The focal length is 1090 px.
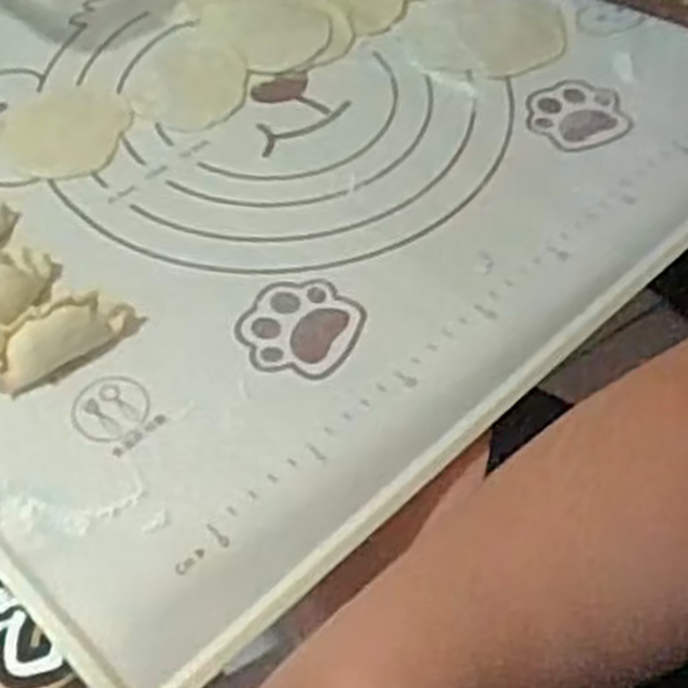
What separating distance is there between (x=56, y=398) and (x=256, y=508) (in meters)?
0.094

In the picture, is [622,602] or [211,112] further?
[211,112]

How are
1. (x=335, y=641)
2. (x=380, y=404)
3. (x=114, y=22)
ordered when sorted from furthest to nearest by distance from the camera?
(x=114, y=22) → (x=380, y=404) → (x=335, y=641)

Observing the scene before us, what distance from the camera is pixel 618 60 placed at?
0.555 meters

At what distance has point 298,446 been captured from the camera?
16.01 inches

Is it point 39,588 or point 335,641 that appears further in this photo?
point 39,588

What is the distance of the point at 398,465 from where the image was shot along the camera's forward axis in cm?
40.8

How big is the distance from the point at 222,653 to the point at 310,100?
27.5 cm

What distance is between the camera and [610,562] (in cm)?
35.0

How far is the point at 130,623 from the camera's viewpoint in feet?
1.210

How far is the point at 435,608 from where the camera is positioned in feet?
1.123

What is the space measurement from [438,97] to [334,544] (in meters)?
0.242

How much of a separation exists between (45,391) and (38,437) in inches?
0.78

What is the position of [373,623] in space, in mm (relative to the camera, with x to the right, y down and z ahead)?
(9, 87, 342)

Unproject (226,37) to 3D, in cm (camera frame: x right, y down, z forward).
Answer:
(-6.1, -15.9, 55.6)

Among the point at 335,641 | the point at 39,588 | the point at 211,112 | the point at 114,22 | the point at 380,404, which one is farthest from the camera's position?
the point at 114,22

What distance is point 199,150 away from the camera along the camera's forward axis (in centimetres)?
50.7

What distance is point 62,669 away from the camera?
1.179ft

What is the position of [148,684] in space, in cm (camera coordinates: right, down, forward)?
(-6.5, 11.2, 36.4)

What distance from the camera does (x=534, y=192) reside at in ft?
1.602

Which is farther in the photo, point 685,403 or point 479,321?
point 479,321

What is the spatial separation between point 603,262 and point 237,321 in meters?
0.159

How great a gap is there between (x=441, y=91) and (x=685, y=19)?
0.142m
